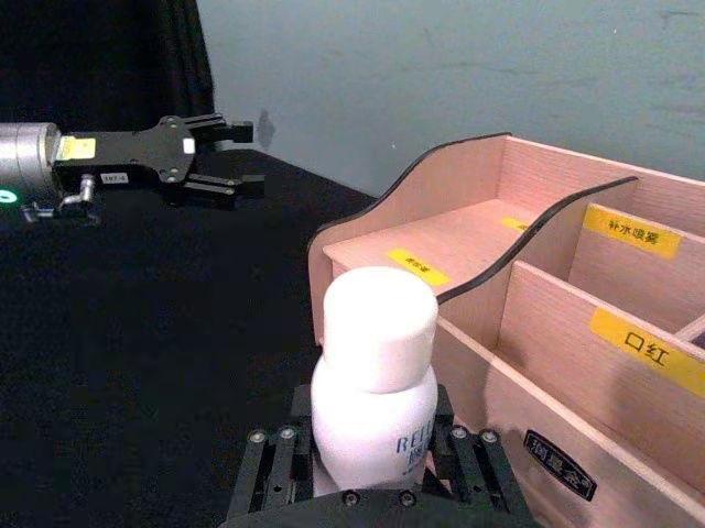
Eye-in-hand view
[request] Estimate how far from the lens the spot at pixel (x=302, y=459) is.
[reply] about 13.3 cm
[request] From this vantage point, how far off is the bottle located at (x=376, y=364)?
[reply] about 11.8 cm
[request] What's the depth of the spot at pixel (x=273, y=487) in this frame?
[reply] about 11.8 cm
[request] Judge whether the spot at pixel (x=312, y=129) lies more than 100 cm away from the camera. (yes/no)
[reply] no
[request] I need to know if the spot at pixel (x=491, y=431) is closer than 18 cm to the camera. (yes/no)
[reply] yes
